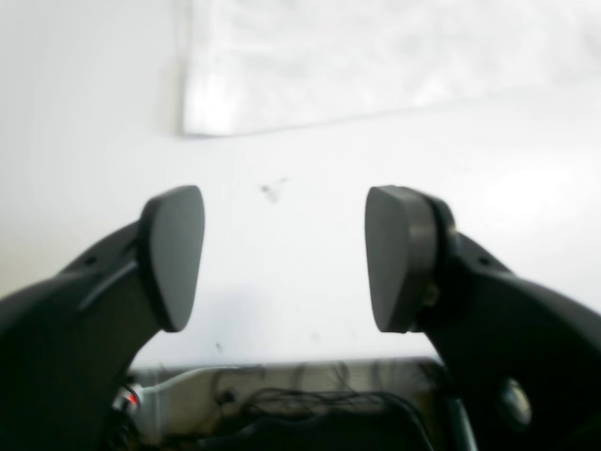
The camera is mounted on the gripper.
From this vantage point, how far off is the spot at pixel (12, 270) (centimeters)?
The range from the camera to the spot at pixel (12, 270) is 21.9 centimeters.
Between the spot at pixel (390, 131) and the spot at pixel (60, 384), how far is it (centimeters)?
In the real scene, the spot at pixel (60, 384) and the spot at pixel (390, 131) are separated by 18.7 centimeters, point to point.
The spot at pixel (303, 292) nearer to the lens than the spot at pixel (60, 384)?
no
Not the pixel distance, the real one: how far is the spot at pixel (236, 173) from the spot at pixel (72, 193) (centimeters)?
Going straight from the spot at pixel (236, 173) to the spot at pixel (72, 193) covers 11.4 centimeters.
Is the spot at pixel (236, 173) out past 10 centimeters from the camera?
yes
Checking: how far is the spot at pixel (303, 292) from the spot at pixel (12, 270) (centimeters)?
The Euclidean distance from the spot at pixel (303, 292) to the spot at pixel (12, 270) measures 19.5 centimeters.
From where this photo was taken, how far away is the spot at pixel (109, 141) (centimeters)?
The camera sees the spot at pixel (109, 141) at a depth of 22.4 centimeters.
please estimate depth for the spot at pixel (72, 193)
In centimeters, please.
Along the camera's viewing axis, the spot at pixel (72, 193) is 22.2 centimeters out.
